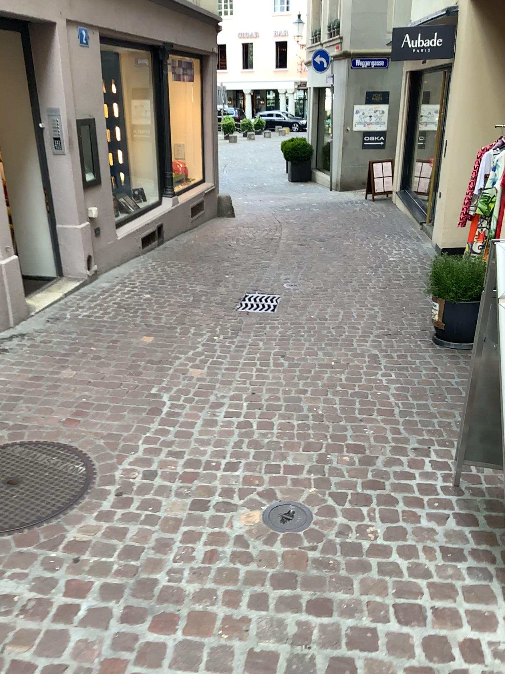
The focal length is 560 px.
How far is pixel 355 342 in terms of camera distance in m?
4.38

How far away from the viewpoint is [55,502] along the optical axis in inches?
97.8

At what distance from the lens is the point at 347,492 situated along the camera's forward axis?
2533 mm

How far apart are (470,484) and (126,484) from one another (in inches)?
62.0

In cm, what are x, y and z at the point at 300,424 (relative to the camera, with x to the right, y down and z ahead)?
(28, 54, 319)

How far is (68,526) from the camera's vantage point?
92.0 inches

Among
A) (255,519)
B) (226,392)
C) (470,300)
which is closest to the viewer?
(255,519)

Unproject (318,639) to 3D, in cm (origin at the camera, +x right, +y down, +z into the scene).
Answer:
(21, 98, 177)

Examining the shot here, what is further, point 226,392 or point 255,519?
point 226,392

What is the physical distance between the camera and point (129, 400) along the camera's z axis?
346 centimetres

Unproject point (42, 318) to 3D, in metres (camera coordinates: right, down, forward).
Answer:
(-1.84, -0.10, 4.91)

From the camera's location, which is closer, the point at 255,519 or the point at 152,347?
the point at 255,519

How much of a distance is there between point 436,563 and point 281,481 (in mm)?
802

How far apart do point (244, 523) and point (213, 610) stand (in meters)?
0.48

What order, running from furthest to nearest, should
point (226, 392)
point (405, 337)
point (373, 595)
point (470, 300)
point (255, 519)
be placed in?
1. point (405, 337)
2. point (470, 300)
3. point (226, 392)
4. point (255, 519)
5. point (373, 595)

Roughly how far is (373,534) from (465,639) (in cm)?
54

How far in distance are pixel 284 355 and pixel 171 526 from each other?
2043 mm

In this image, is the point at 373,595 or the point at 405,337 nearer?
the point at 373,595

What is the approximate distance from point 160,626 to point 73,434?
1443 millimetres

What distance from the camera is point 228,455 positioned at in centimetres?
288

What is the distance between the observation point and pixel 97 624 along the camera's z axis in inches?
73.5

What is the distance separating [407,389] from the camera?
3.55 meters

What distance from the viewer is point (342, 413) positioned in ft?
10.8
